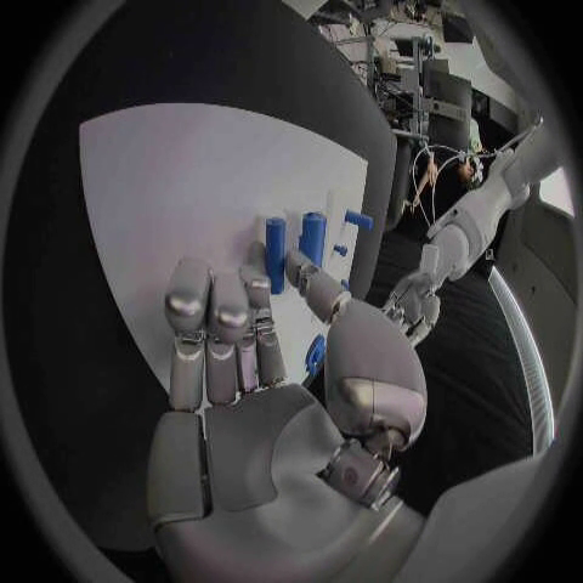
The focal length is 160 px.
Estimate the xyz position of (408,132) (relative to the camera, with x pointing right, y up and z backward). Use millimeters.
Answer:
(845, 879, -738)

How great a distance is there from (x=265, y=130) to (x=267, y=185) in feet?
0.12

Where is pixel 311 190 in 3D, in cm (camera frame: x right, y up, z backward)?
(2.7, 9.0, -16.7)

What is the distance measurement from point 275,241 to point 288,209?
0.139 ft

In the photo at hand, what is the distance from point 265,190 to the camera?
125mm

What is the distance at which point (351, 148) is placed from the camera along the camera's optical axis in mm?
215

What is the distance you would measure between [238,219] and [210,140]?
0.166ft

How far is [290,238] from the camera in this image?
0.17 m

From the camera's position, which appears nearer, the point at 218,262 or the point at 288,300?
the point at 218,262

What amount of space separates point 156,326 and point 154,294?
1.9cm

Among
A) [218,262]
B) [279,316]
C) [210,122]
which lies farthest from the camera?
[279,316]

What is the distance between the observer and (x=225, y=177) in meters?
0.10

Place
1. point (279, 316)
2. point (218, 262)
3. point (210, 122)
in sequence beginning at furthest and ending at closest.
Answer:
1. point (279, 316)
2. point (218, 262)
3. point (210, 122)

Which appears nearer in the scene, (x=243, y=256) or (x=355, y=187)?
(x=243, y=256)

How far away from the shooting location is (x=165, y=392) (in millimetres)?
108

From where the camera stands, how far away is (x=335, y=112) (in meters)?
0.16

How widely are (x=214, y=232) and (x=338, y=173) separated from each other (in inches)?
7.10

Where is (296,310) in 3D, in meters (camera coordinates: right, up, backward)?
(0.014, -0.022, -0.228)

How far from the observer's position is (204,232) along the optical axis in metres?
0.10

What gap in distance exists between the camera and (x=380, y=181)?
0.39 meters

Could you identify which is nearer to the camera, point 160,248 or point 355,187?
point 160,248

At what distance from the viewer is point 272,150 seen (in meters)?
0.12

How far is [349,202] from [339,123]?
0.10 meters
